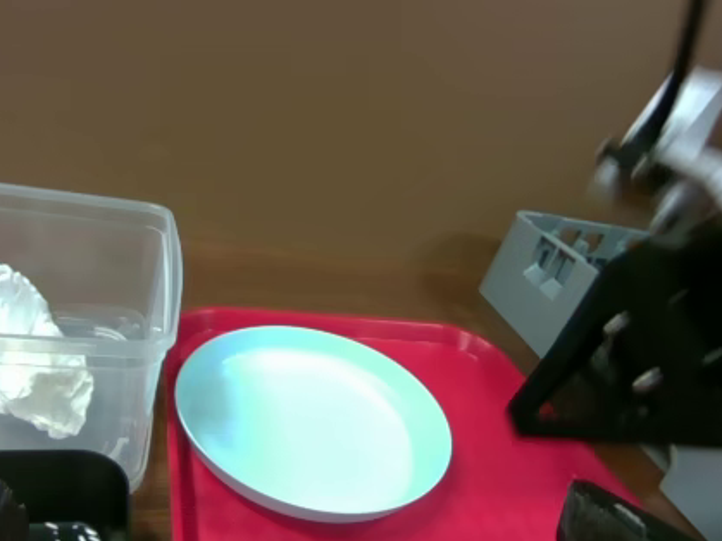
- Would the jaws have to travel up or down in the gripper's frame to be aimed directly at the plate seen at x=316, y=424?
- The gripper should go down.
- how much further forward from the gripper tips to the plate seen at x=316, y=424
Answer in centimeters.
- Estimated 23.9 centimeters.
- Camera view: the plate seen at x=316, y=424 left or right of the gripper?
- Going by the photo, right.
